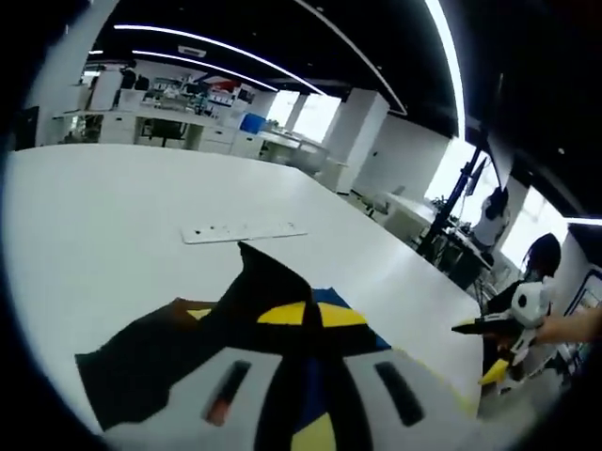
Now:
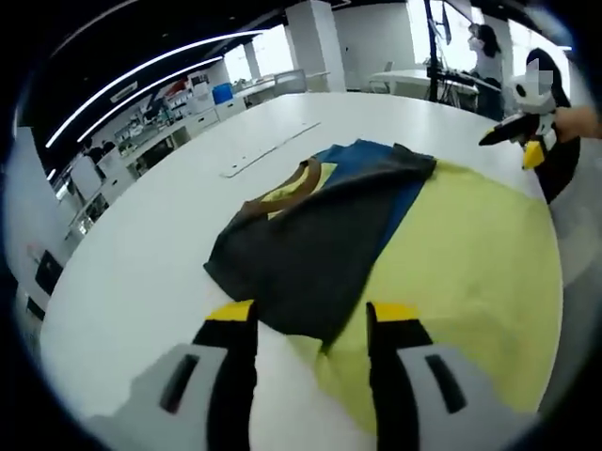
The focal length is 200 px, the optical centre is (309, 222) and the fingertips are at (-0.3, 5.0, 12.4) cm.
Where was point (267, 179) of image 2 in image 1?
[215, 280]
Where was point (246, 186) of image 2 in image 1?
[192, 272]
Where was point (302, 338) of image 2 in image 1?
out of view
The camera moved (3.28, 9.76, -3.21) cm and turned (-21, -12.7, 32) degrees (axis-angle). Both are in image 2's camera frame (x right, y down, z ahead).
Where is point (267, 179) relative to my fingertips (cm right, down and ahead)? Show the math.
Same point in image 1: (215, 280)
Lens distortion: too large to triangulate
Depth ≈ 32.2 cm
Right of the camera ≈ -7.0 cm
Down from the camera ≈ -7.1 cm
From the fingertips = (right, down, depth) − fingertips = (-7.0, -7.1, 32.2) − (-0.3, 5.0, 12.4) = (-6.7, -12.1, 19.8) cm
Is that point where the fingertips would close? no
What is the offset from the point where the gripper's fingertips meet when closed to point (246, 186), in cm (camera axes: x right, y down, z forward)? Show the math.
Same point in image 1: (192, 272)
Lens distortion: too large to triangulate
Depth ≈ 32.0 cm
Right of the camera ≈ -10.6 cm
Down from the camera ≈ -6.1 cm
From the fingertips = (right, down, depth) − fingertips = (-10.6, -6.1, 32.0) − (-0.3, 5.0, 12.4) = (-10.3, -11.1, 19.6) cm
Is that point where the fingertips would close? no
